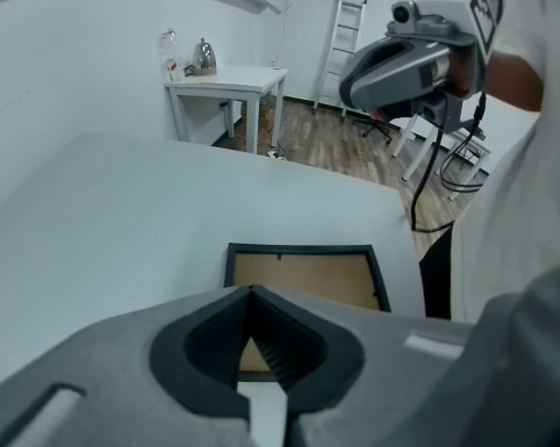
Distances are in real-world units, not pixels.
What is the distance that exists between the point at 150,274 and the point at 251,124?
879 millimetres

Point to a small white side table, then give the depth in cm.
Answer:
[228, 85], 65.7 cm

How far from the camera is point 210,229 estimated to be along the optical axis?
0.681 feet

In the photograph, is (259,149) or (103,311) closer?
(103,311)

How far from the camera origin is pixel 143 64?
45.3cm

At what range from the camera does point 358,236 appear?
245mm

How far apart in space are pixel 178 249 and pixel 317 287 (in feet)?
0.540

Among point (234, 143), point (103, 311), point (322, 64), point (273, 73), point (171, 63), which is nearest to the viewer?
point (103, 311)

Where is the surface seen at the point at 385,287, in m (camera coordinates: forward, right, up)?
(0.201, 0.129, -0.079)

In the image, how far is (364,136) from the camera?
2208 mm

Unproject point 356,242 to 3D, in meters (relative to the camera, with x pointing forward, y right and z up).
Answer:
(0.238, 0.104, -0.026)

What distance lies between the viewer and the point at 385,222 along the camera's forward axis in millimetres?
269

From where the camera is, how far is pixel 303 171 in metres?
0.309

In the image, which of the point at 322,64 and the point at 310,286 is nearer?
the point at 310,286

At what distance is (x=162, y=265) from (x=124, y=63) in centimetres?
88.6

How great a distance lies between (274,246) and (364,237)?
13.2cm

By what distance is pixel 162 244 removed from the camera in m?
0.181

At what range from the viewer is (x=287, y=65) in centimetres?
215.5
